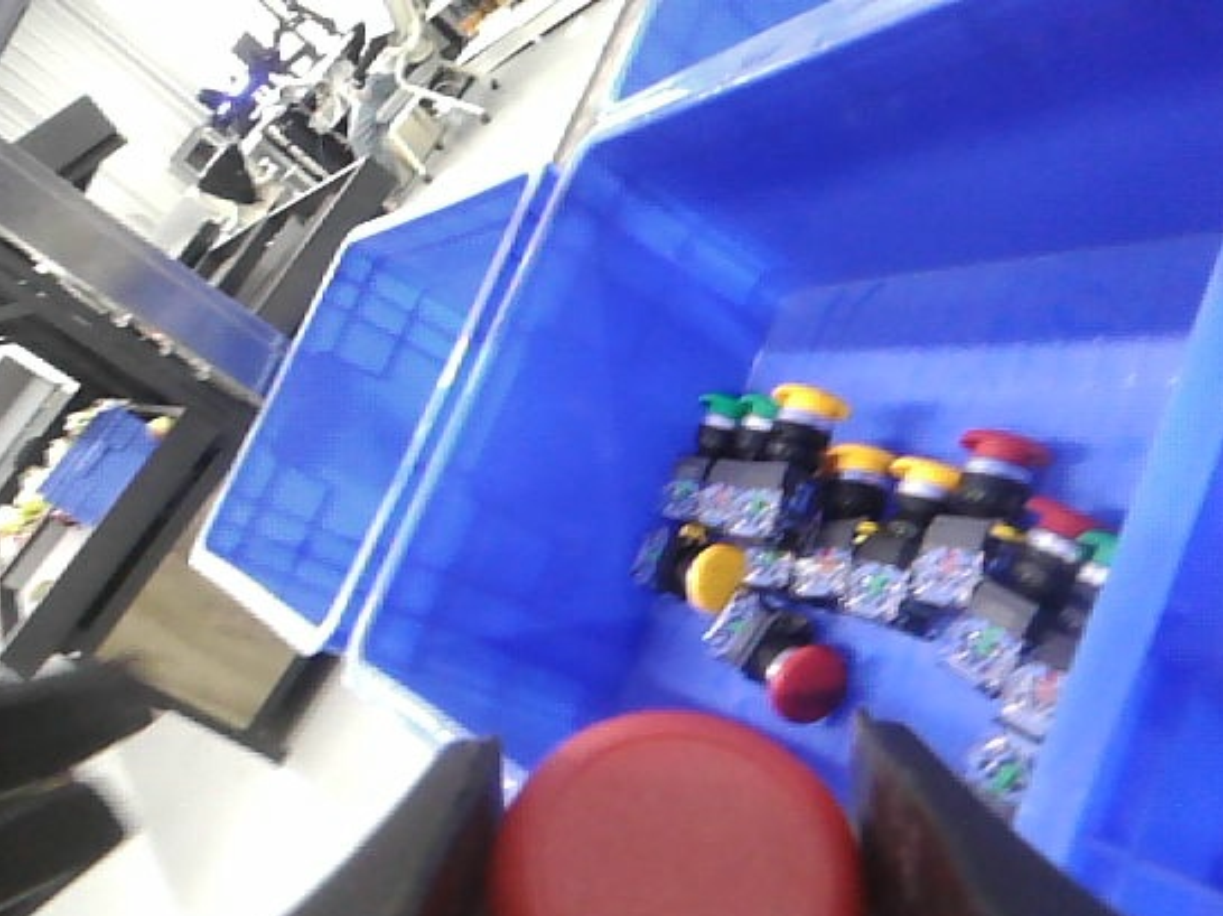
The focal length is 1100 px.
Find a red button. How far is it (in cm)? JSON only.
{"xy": [684, 885], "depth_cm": 9.5}
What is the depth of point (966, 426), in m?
0.518
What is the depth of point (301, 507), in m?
0.950
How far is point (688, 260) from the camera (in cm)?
64.4
